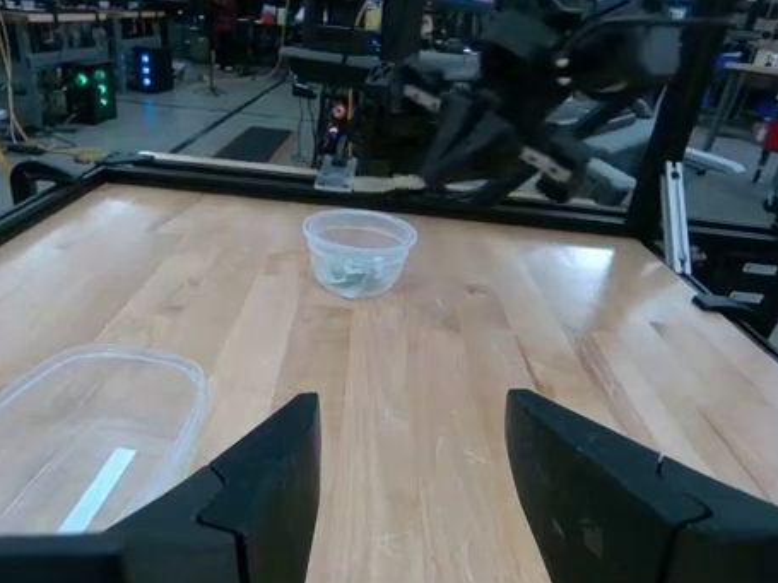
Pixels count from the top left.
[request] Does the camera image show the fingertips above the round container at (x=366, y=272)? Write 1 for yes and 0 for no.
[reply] 0
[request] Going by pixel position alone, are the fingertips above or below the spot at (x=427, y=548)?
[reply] above
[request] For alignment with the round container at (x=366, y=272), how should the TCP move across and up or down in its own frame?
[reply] left 0.004 metres, then down 0.083 metres
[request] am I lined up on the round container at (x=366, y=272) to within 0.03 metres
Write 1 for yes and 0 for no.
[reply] 0
